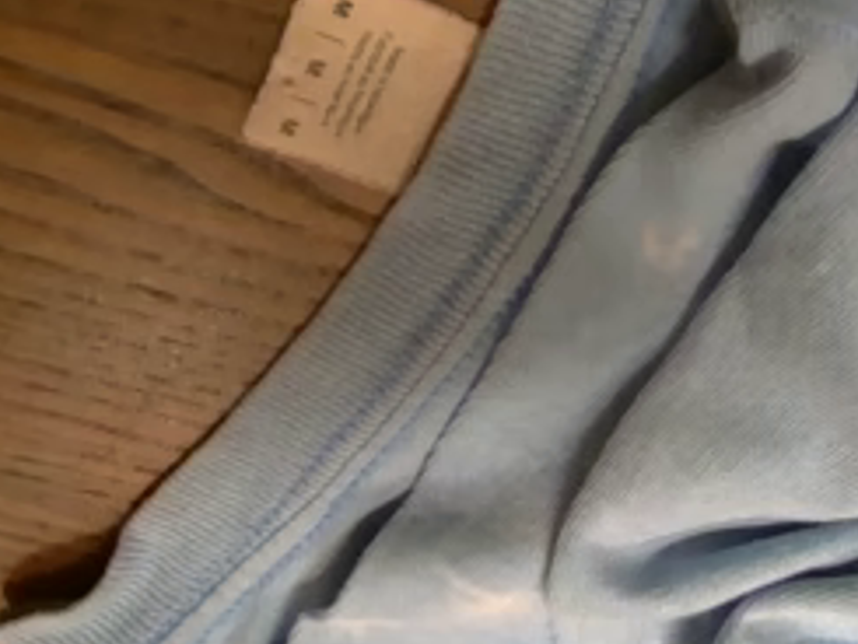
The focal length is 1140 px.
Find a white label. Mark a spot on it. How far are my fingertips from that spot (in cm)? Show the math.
Where the fingertips would meet: at (521, 639), depth ≈ 9.5 cm
White label: at (369, 61), depth ≈ 14.7 cm
Forward = object depth - fingertip depth = 14.7 - 9.5 = 5.2 cm
Right of the fingertips ≈ -2.0 cm
Down from the fingertips ≈ -5.6 cm
Distance = √(forward² + right² + down²) = √(5.2² + (-2.0)² + (-5.6)²) = 7.9 cm
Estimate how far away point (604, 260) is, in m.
0.156
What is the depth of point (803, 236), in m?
0.146
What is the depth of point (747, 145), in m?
0.142
